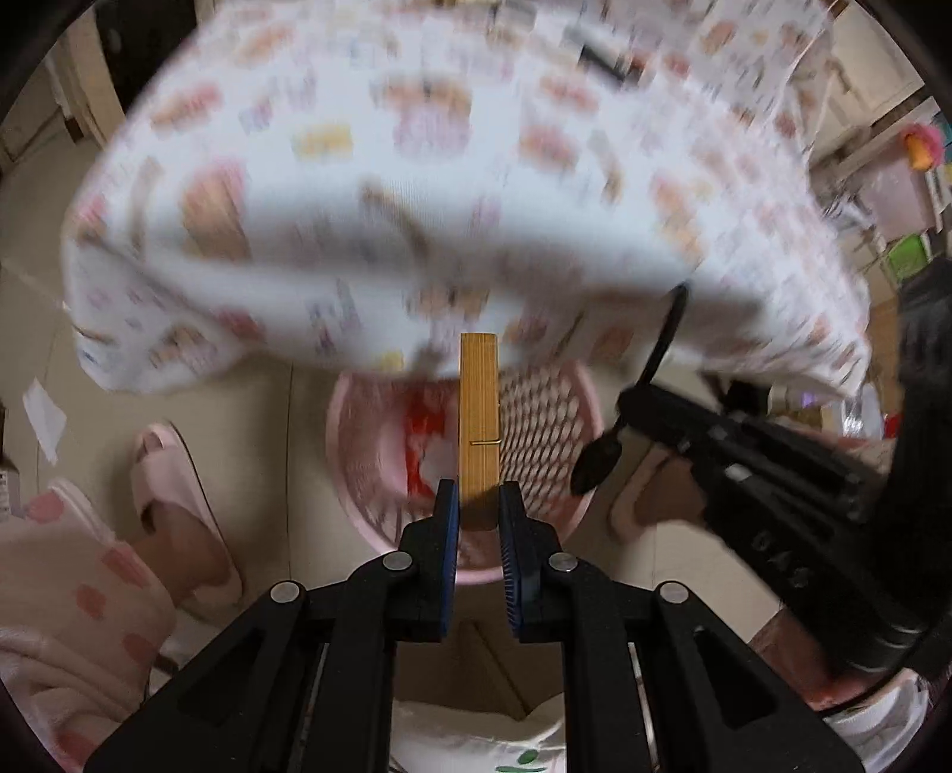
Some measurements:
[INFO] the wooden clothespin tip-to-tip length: 7.3 cm
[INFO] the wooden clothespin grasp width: 1.5 cm
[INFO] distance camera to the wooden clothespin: 12.9 cm
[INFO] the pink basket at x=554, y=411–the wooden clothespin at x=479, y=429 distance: 26.5 cm
